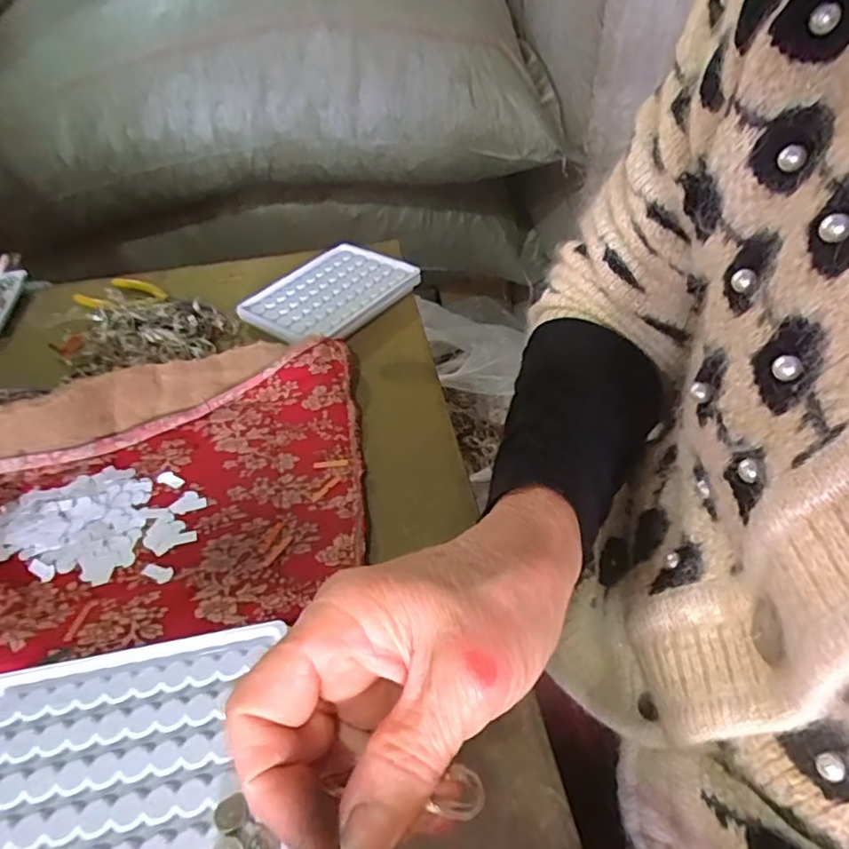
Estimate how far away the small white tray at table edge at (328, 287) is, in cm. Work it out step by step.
Edges: (237, 313), (420, 270)
True size ≈ 16.1 cm
Apparent size = sqrt((420 - 237)^2 + (313 - 270)^2) = 188 px
Focal length ≈ 590 px
Depth = focal length * true size / apparent size = 590 * 16.1 / 188 = 50.5 cm
